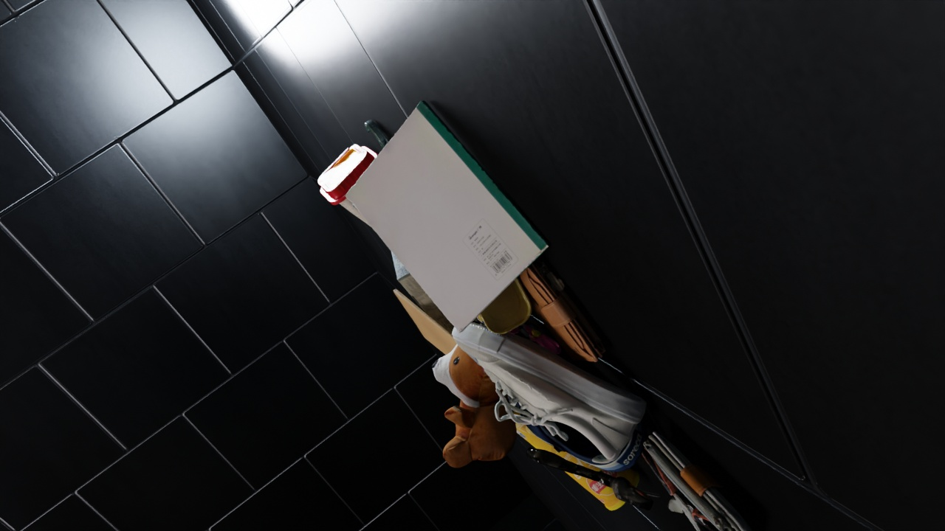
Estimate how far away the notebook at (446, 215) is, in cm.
73.1
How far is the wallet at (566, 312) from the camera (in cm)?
76.4
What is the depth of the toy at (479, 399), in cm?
92.5
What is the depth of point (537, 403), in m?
0.735
